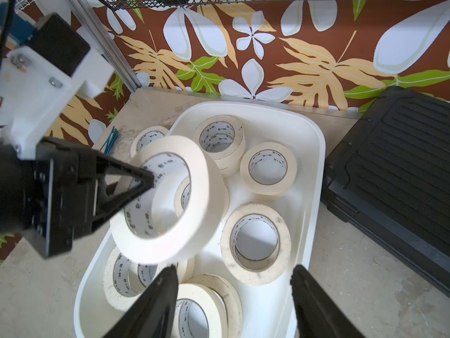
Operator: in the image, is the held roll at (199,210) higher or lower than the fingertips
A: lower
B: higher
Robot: B
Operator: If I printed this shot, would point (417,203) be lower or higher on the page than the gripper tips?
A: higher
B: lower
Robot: A
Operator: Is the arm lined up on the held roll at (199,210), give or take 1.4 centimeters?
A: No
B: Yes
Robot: A
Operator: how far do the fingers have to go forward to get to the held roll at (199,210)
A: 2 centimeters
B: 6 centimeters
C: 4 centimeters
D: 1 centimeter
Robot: B
